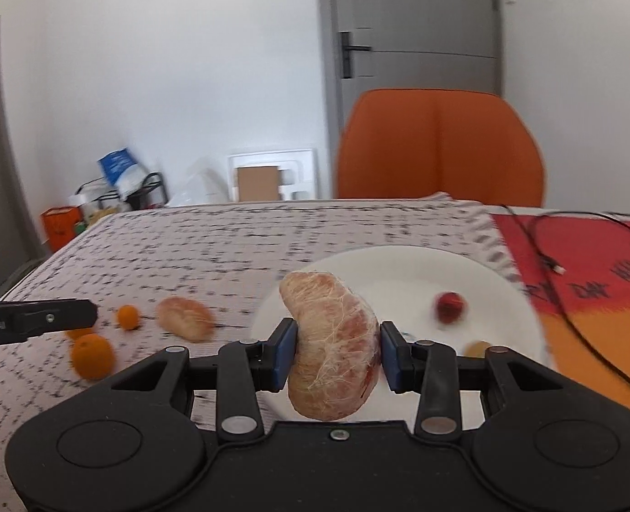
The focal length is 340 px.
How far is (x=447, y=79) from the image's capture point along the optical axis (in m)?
1.37

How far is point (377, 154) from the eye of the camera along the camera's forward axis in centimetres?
67.7

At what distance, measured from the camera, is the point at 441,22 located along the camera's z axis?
123.2cm

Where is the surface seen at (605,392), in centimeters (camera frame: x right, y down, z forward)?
(21.7, 10.7, 17.2)

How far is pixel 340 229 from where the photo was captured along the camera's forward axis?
420 millimetres

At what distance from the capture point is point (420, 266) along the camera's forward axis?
0.29 m

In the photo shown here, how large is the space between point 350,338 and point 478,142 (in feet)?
2.35

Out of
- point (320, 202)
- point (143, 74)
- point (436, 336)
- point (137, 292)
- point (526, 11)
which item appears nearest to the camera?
point (436, 336)

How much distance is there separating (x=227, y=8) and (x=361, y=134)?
4.323 ft

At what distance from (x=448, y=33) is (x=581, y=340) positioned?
1.57 meters

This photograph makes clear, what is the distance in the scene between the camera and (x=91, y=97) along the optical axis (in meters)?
1.65

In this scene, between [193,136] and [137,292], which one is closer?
[137,292]

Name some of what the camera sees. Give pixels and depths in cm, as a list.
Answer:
- peeled pomelo segment [333,346]: 11.9 cm
- round white plate [490,282]: 24.8 cm
- small red fruit [450,306]: 24.8 cm

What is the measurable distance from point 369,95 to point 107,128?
184.9cm

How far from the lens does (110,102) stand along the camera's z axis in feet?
5.47

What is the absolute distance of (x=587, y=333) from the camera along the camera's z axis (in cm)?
22.6

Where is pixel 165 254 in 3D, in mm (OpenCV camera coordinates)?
(-194, -1, 414)

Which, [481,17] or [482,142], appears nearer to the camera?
[482,142]
